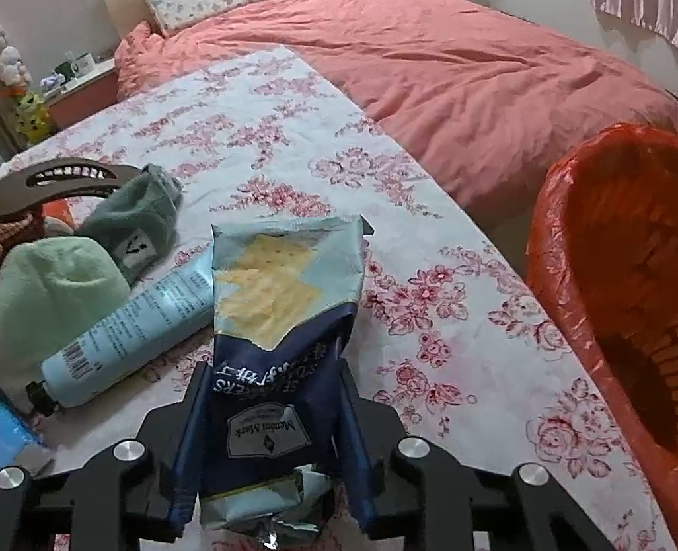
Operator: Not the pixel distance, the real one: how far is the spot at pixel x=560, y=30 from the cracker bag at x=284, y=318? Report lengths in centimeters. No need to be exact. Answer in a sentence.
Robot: The distance separating the spot at pixel x=560, y=30 and the cracker bag at x=284, y=318 is roughly 304 cm.
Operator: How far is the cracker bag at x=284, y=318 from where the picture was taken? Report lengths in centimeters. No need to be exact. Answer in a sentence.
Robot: The distance from the camera to the cracker bag at x=284, y=318 is 11 cm.
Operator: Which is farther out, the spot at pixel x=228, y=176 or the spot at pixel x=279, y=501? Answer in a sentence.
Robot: Of the two, the spot at pixel x=228, y=176 and the spot at pixel x=279, y=501, the farther is the spot at pixel x=228, y=176.
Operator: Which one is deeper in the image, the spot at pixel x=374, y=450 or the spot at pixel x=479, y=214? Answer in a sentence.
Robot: Of the spot at pixel x=479, y=214 and the spot at pixel x=374, y=450, the more remote from the camera is the spot at pixel x=479, y=214.
